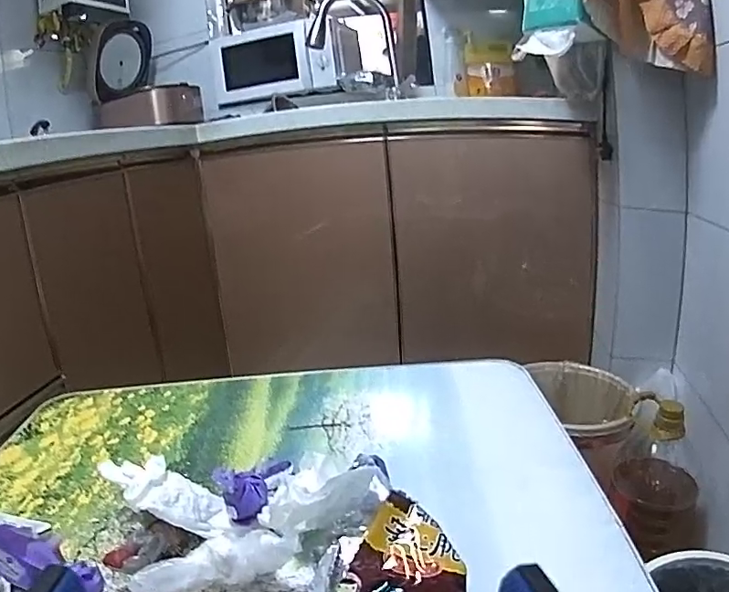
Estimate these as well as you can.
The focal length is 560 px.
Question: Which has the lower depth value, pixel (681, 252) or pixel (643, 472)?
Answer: The nearer to the camera, of pixel (681, 252) and pixel (643, 472), is pixel (643, 472).

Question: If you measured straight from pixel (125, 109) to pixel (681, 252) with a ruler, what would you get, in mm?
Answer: A straight line from pixel (125, 109) to pixel (681, 252) would be 1515 mm long.

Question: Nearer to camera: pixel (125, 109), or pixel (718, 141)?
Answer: Depth-wise, of pixel (125, 109) and pixel (718, 141), the nearer is pixel (718, 141).

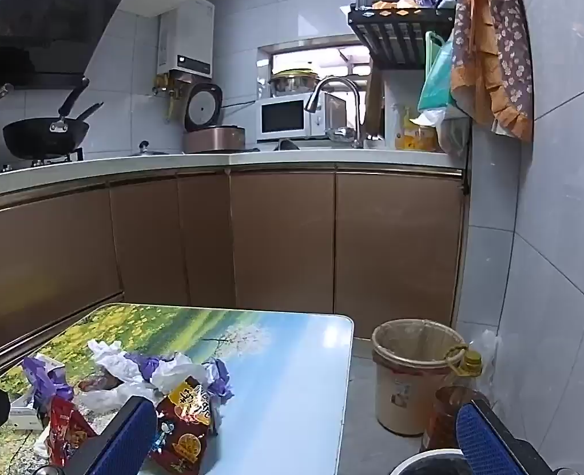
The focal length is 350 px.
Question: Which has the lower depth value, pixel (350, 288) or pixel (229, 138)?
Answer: The nearer to the camera, of pixel (350, 288) and pixel (229, 138), is pixel (350, 288).

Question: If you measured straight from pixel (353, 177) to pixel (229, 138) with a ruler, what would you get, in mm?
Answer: A straight line from pixel (353, 177) to pixel (229, 138) would be 804 mm long.

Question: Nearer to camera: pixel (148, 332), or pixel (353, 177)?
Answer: Depth-wise, of pixel (148, 332) and pixel (353, 177), the nearer is pixel (148, 332).

